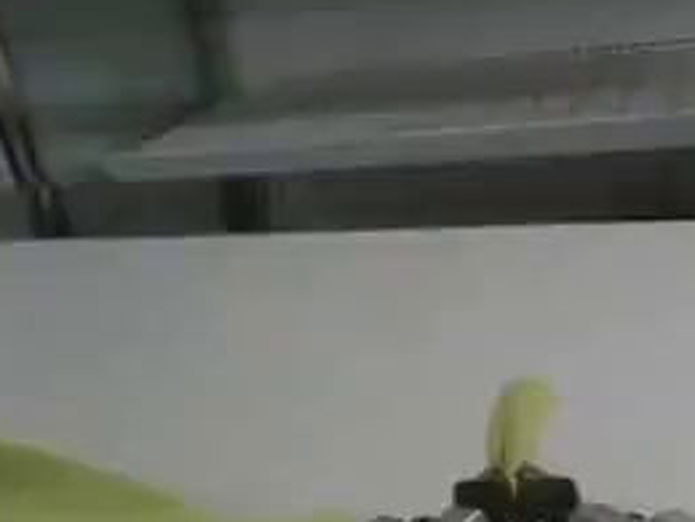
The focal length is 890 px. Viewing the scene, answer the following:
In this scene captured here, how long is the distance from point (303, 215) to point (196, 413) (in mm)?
1185

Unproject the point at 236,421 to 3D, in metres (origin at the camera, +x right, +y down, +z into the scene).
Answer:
(-0.050, 0.076, 0.429)

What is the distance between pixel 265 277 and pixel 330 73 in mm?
988

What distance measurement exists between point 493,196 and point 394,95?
0.250 metres

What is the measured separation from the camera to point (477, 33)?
1392mm

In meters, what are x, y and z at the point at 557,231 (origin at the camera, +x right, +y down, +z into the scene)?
(0.136, -0.019, 0.559)

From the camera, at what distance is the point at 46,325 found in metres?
0.594

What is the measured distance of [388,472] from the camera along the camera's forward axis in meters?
0.361

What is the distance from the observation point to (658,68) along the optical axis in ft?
3.865

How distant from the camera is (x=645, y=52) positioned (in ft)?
4.157

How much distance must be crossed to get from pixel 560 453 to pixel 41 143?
104.4cm

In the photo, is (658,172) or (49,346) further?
(658,172)

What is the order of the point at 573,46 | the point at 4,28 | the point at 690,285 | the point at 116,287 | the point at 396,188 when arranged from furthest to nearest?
the point at 396,188 → the point at 573,46 → the point at 4,28 → the point at 116,287 → the point at 690,285

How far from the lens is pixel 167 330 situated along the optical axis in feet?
1.796

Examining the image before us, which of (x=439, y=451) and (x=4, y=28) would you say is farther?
(x=4, y=28)

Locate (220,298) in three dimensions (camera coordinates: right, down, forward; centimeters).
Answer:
(-7.7, 2.4, 57.5)

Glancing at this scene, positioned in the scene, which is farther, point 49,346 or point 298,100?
point 298,100

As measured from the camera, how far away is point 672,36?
1.265 metres

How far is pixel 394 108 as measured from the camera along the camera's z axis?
1265 millimetres

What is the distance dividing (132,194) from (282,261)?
0.828 metres

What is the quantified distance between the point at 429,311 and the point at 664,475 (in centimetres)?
19.7

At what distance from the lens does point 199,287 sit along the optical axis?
1.962 feet

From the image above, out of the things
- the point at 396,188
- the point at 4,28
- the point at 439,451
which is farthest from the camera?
the point at 396,188
